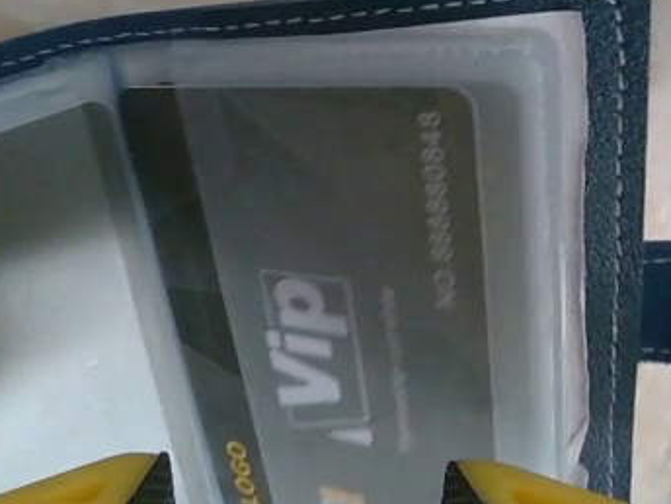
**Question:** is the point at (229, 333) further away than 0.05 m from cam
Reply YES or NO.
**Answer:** YES

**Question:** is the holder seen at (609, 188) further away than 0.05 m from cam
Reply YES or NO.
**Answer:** YES

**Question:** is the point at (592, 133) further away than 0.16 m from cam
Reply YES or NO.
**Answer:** NO

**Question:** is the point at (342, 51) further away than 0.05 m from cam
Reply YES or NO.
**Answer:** YES

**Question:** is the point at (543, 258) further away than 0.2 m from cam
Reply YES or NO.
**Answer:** NO

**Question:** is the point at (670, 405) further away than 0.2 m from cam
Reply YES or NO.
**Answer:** YES

